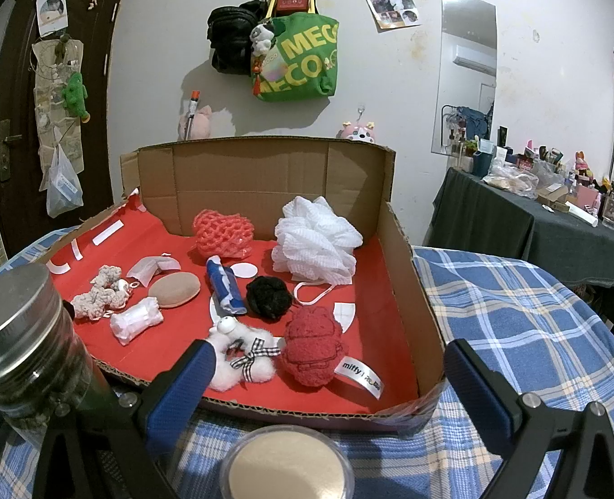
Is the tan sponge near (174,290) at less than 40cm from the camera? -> Yes.
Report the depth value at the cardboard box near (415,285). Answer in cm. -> 16.8cm.
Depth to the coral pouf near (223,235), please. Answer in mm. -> 296mm.
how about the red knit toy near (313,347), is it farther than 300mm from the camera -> No.
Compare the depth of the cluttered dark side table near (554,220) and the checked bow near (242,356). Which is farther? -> The cluttered dark side table.
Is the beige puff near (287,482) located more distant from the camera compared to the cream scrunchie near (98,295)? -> No.
